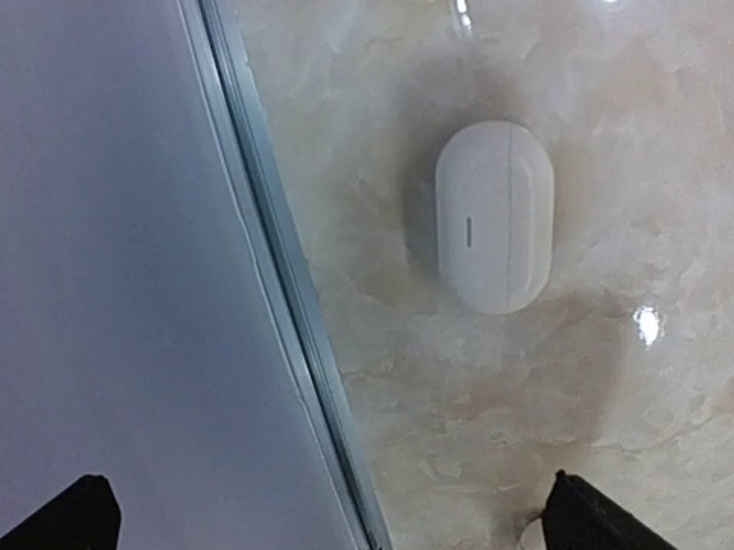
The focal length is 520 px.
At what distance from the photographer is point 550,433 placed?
217 millimetres

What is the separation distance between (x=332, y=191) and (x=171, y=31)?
0.107 metres

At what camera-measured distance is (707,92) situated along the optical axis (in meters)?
0.142

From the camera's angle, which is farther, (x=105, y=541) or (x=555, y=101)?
(x=555, y=101)

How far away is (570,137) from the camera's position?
6.49 inches

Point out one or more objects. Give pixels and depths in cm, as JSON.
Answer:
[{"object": "rail", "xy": [288, 270], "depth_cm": 23.7}, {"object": "closed white case", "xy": [495, 214], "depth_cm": 16.2}]

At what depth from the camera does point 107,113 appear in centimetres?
17.9

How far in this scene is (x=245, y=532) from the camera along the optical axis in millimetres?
228

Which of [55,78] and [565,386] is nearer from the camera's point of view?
[55,78]

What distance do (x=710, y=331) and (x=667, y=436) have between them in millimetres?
55

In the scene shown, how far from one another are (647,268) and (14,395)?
0.736 ft

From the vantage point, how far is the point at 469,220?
0.542ft

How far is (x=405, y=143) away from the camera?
185mm

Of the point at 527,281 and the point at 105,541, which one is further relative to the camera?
the point at 527,281

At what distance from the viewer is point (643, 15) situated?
139mm

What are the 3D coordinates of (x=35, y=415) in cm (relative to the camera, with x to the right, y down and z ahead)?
(-10.9, 4.8, 14.4)

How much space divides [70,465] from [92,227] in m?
0.087

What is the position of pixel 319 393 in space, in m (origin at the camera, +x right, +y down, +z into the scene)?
(-0.026, 0.065, 0.279)
